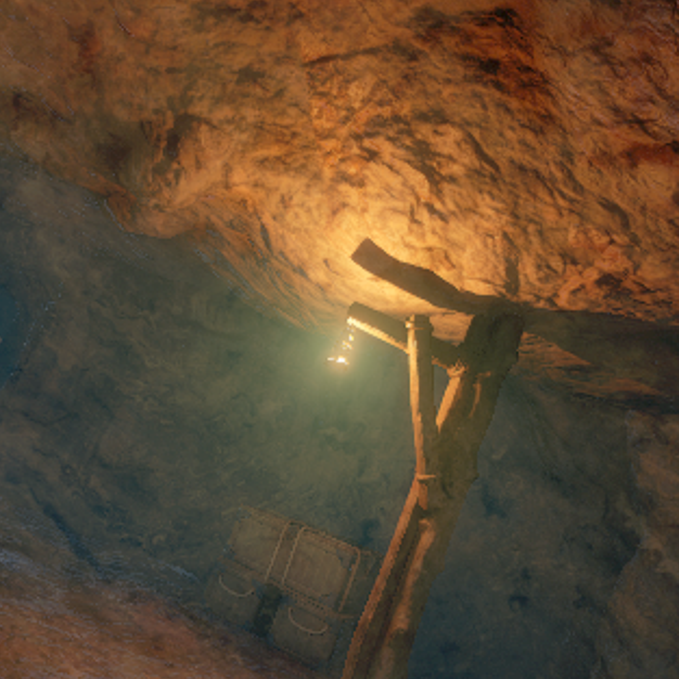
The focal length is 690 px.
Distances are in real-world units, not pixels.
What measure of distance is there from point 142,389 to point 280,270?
6.90 meters

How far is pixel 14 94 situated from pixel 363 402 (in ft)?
28.6

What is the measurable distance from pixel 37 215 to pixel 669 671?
12.1 m

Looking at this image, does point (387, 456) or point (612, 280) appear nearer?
point (612, 280)

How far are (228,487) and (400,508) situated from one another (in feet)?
11.7

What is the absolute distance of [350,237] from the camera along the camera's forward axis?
704cm

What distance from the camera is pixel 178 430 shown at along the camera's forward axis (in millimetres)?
14628

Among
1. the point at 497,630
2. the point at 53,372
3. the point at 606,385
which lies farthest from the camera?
the point at 53,372

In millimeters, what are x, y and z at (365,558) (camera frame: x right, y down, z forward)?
(350, 3271, 10101)

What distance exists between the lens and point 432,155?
5676 mm

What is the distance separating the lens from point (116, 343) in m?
14.6

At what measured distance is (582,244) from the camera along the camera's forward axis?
5.57 m

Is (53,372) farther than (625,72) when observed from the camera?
Yes

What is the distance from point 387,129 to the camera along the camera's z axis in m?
5.68

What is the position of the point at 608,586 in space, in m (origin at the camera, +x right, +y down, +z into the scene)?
(4.07, 3.83, 10.75)

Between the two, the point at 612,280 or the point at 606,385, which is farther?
the point at 606,385

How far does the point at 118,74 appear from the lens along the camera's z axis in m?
6.32

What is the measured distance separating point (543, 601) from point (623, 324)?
260 inches

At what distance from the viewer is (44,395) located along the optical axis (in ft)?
43.0

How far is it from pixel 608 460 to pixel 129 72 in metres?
8.62

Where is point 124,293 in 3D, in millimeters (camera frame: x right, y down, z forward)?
(-4394, -880, 13829)

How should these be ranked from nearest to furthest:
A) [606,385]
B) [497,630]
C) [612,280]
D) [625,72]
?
1. [625,72]
2. [612,280]
3. [606,385]
4. [497,630]

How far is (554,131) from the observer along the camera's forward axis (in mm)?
4900
